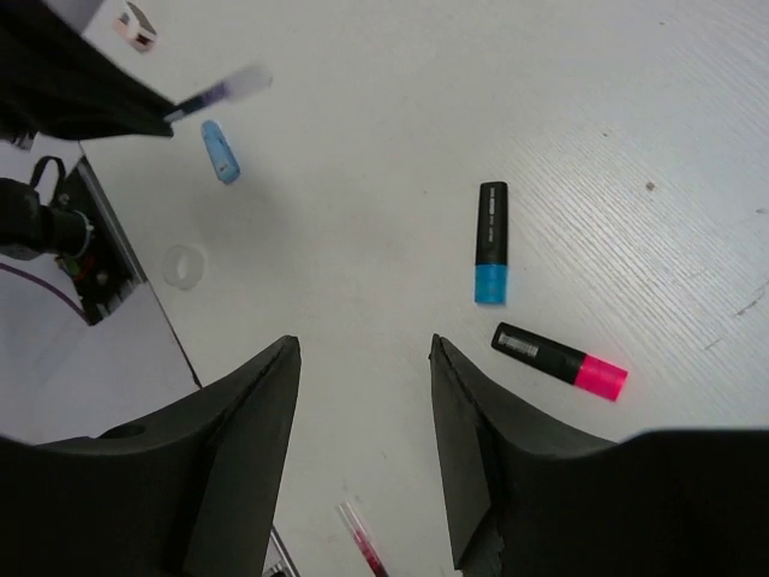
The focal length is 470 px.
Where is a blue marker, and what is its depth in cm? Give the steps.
Location: (492, 241)
Edges: (491, 183), (491, 303)
Span in pixels = 303 - 183 = 120 px
Actual span ≈ 10.4 cm
Depth = focal length · actual span / span in pixels = 470 · 10.4 / 120 = 40.7 cm
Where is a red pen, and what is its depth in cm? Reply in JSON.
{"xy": [364, 540], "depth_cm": 45.0}
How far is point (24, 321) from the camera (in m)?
0.72
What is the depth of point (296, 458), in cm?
49.0
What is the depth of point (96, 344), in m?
0.64
